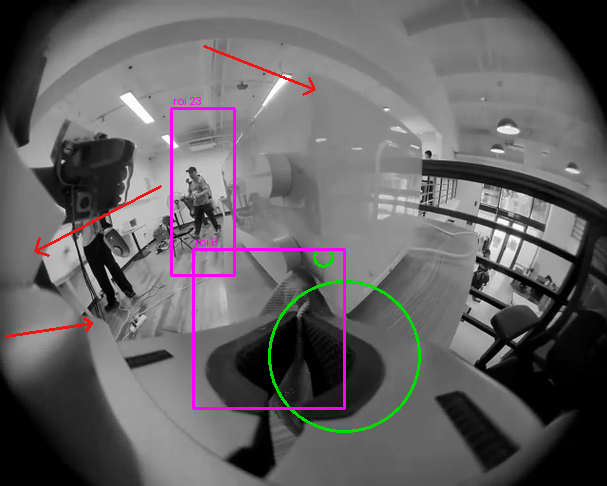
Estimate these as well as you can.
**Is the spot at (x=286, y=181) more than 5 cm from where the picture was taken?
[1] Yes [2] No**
[1] Yes

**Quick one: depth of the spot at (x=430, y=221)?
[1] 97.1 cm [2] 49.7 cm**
[2] 49.7 cm

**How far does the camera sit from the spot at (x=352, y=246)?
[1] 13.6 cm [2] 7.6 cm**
[1] 13.6 cm

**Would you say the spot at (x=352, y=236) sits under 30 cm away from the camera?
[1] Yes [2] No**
[1] Yes

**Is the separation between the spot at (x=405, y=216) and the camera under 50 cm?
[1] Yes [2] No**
[1] Yes

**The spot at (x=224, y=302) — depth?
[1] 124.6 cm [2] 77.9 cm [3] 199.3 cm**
[1] 124.6 cm

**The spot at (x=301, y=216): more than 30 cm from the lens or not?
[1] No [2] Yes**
[1] No

